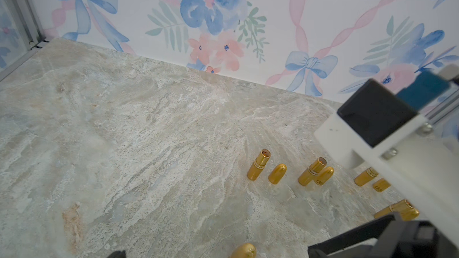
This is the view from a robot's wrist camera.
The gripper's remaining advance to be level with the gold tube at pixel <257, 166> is 200 millimetres.
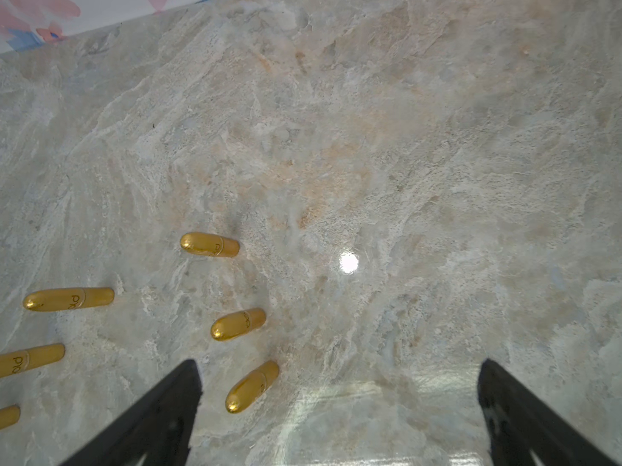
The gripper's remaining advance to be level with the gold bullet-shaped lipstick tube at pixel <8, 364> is 111 millimetres.
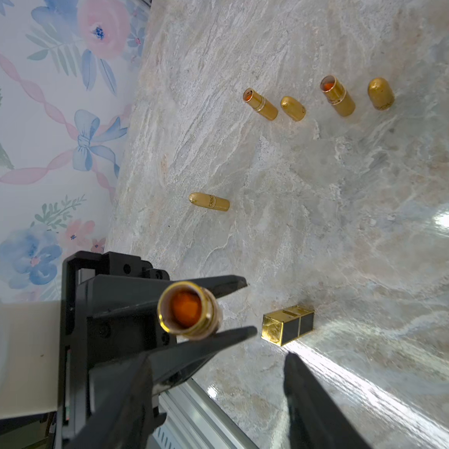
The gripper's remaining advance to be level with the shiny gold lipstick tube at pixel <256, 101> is 294 millimetres.
